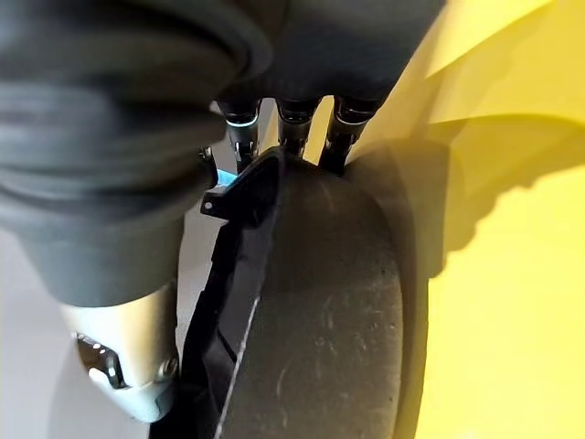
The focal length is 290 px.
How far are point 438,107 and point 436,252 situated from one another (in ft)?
0.185

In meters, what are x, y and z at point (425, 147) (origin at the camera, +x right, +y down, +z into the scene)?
(0.058, -0.034, 0.115)

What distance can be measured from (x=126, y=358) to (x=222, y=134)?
69 millimetres

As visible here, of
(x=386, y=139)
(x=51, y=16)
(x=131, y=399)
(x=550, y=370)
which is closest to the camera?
(x=51, y=16)

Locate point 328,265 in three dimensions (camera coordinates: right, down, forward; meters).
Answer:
(0.016, 0.010, 0.092)

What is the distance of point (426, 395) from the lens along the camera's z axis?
0.320 feet

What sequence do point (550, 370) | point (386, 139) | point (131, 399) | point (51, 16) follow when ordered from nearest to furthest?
point (51, 16), point (550, 370), point (131, 399), point (386, 139)

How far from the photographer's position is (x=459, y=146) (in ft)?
0.327

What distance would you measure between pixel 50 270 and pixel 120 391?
0.052m

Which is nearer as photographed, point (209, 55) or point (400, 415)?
point (209, 55)

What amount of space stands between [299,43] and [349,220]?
0.057m

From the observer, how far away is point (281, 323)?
0.264 feet

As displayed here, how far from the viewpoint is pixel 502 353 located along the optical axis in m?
0.078

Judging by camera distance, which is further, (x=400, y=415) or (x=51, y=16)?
(x=400, y=415)

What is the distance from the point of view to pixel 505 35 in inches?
3.47

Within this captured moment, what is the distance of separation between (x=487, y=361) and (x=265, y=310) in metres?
0.064

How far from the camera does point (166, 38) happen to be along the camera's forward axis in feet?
0.141

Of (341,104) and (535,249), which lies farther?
(341,104)

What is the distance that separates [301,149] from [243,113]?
4.3cm

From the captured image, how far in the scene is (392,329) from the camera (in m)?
0.095

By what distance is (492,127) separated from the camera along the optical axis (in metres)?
0.089

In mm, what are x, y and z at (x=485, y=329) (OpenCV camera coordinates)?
(59, 28, 83)

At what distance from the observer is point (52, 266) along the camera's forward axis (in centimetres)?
6.0
